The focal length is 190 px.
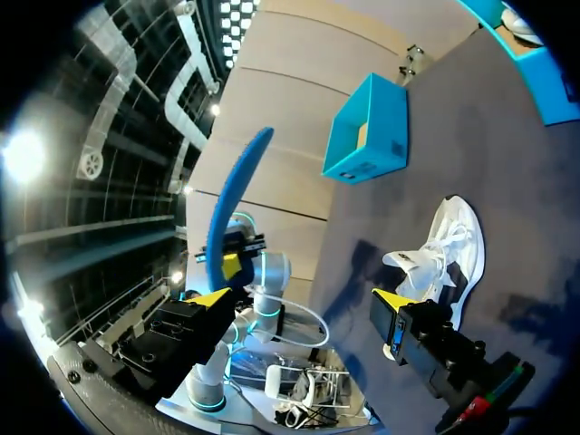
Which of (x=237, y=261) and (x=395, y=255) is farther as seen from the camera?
(x=237, y=261)

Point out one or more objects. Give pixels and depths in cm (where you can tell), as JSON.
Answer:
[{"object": "shoe", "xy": [438, 257], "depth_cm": 22.0}, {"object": "insole", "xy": [233, 199]}]

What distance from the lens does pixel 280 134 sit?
1.799 metres

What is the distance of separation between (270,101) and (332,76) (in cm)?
74.0

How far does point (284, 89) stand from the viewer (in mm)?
1626

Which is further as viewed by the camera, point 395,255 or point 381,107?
point 381,107

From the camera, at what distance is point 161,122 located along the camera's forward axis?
3768 mm

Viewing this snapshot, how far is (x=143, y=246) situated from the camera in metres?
4.054

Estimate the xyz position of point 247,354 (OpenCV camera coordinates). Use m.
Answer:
(-0.721, 1.734, 1.996)

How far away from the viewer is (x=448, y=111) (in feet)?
0.973

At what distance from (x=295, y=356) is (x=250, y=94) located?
10.590 ft

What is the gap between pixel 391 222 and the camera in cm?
49.1

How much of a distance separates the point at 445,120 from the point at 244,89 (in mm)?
1945

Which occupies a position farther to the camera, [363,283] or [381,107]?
[363,283]

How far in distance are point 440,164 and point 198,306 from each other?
1.550 ft

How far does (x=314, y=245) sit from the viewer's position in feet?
6.285

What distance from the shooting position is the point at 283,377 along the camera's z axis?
5.394ft

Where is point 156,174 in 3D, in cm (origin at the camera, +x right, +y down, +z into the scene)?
(-438.8, -145.1, 434.9)
